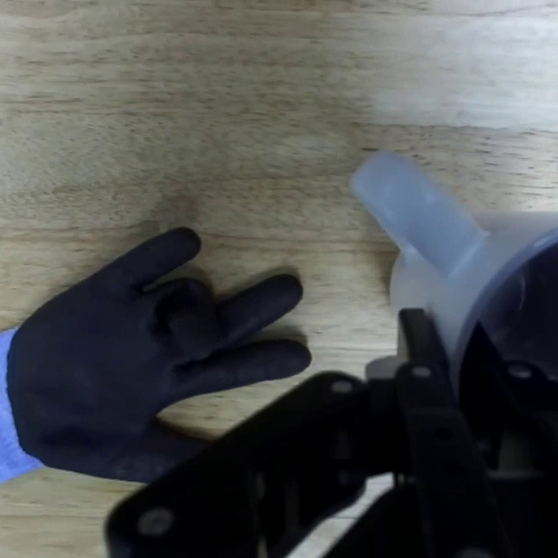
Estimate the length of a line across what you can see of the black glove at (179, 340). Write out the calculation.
Real size: about 15.6 cm
Edge pixels: (19, 442), (282, 275)
Size in the image = sqrt((282 - 19)^2 + (442 - 275)^2) = 312 px
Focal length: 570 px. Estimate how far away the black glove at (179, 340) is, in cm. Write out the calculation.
Depth = focal length * real size / size in the image = 570 * 15.6 / 312 = 28.5 cm
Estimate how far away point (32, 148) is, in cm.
28.1
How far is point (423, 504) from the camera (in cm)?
8.0
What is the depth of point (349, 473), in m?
0.12
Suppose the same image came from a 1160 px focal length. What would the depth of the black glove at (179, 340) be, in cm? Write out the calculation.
Depth = focal length * real size / size in the image = 1160 * 15.6 / 312 = 58.0 cm
